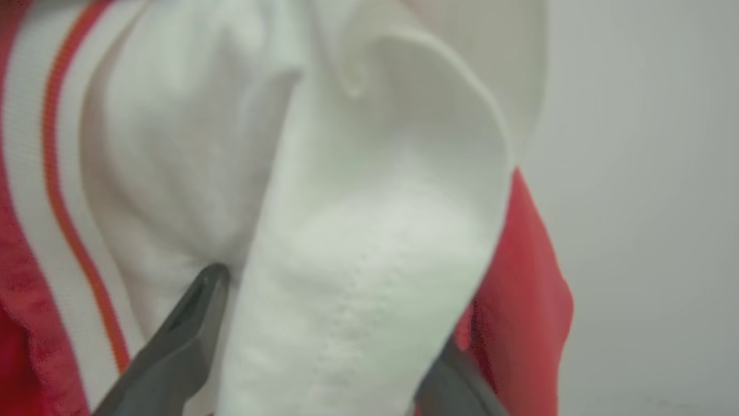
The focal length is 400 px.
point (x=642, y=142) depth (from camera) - 17.4 in
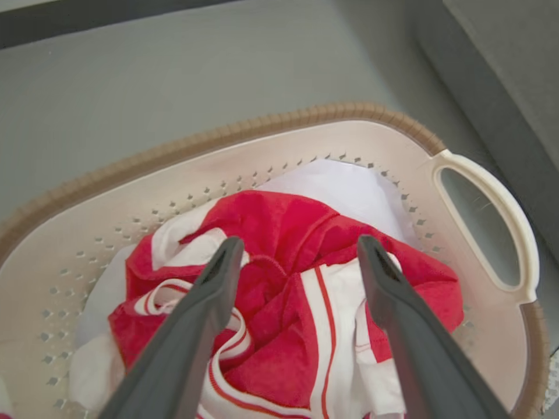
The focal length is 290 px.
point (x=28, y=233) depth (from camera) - 6.1 in
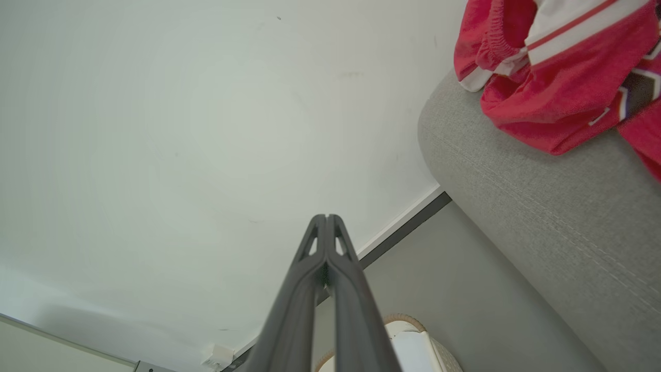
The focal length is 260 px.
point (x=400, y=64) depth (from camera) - 19.8 in
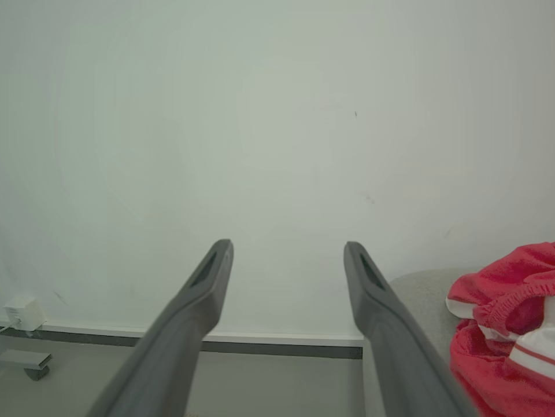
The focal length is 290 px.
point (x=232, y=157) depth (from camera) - 23.6 in
